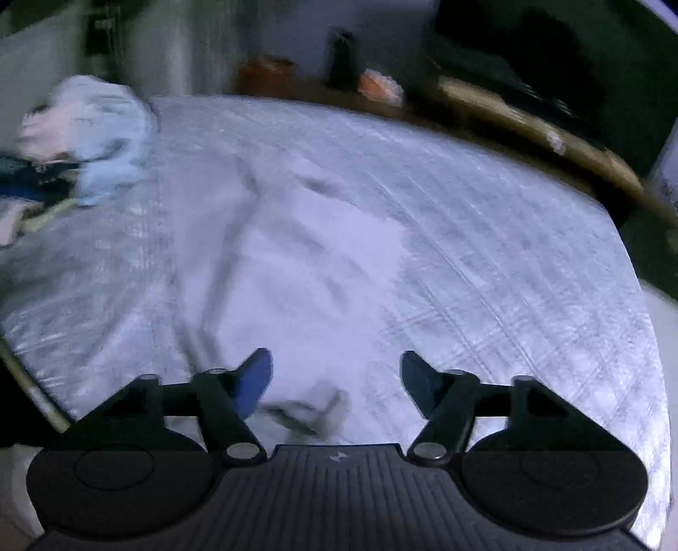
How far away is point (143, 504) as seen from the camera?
0.04 m

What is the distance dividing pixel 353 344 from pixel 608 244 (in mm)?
433

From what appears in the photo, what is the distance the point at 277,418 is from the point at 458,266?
206 mm

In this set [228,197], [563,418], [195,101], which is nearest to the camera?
[563,418]

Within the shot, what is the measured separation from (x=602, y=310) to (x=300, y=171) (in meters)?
0.39

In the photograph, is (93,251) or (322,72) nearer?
(93,251)

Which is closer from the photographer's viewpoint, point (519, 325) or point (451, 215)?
point (519, 325)

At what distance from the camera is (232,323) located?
0.740 ft

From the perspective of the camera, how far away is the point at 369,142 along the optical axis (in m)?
0.42

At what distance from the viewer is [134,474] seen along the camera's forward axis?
0.140ft

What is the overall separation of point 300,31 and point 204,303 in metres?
1.42

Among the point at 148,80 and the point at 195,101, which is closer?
the point at 195,101

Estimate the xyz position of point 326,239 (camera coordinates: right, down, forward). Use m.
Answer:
(-0.012, -0.044, 0.287)

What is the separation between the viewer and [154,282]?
241 millimetres

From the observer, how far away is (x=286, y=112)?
0.48m

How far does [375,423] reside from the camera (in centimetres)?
18.9

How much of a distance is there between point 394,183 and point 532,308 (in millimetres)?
210

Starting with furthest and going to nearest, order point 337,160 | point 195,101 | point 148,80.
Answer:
point 148,80
point 195,101
point 337,160

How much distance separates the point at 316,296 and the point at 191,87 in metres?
1.28

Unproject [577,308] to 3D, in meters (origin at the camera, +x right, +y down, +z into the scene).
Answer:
(0.251, 0.022, 0.264)

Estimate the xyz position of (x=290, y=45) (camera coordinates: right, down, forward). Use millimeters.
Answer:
(-218, -1096, 1116)

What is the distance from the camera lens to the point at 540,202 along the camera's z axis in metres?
0.38

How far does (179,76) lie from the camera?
97.5 cm
